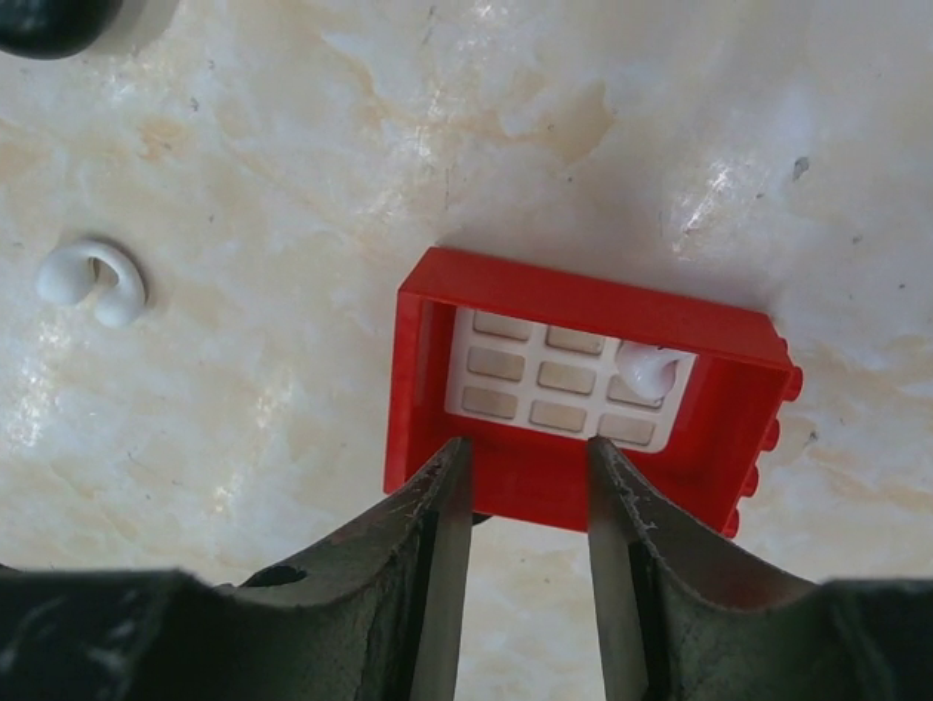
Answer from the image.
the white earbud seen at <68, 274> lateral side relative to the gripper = left
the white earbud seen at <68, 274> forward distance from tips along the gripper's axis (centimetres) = 5.7
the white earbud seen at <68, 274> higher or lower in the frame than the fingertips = higher
